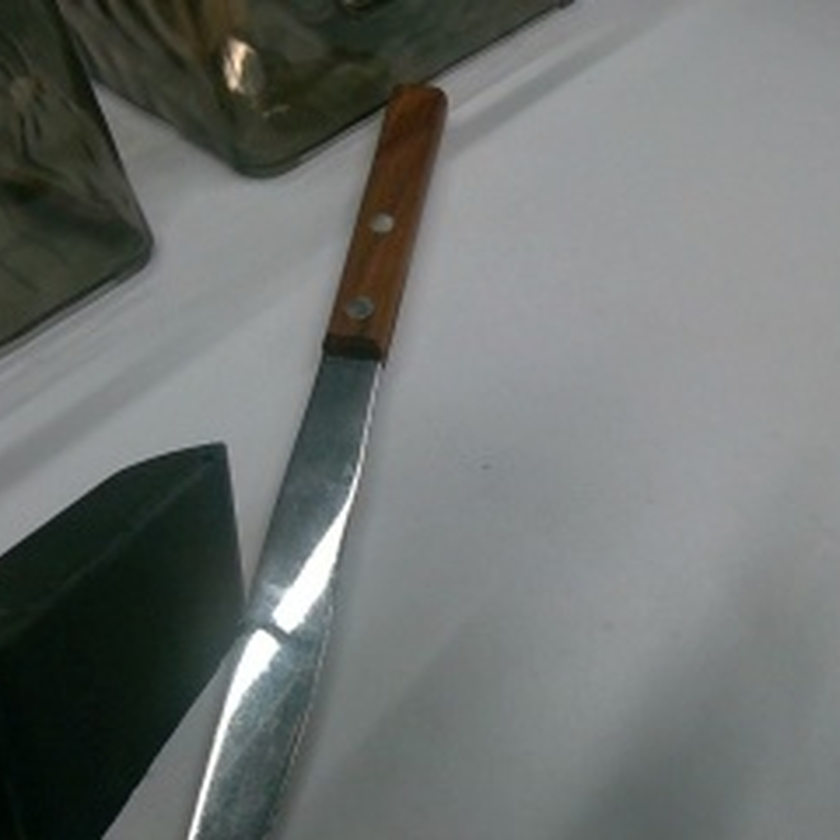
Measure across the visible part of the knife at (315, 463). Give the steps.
True span ~ 1.4 cm
Edge pixels: (290, 457), (358, 475)
Span in pixels = sqrt((358 - 290)**2 + (475 - 457)**2) = 70 px
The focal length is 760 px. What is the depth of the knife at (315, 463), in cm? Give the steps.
Depth = focal length * true span / span in pixels = 760 * 1.4 / 70 = 15.2 cm
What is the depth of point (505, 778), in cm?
12.1
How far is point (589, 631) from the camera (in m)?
0.136
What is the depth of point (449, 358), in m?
0.171
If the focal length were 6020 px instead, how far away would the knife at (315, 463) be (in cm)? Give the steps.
Depth = focal length * true span / span in pixels = 6020 * 1.4 / 70 = 120.4 cm
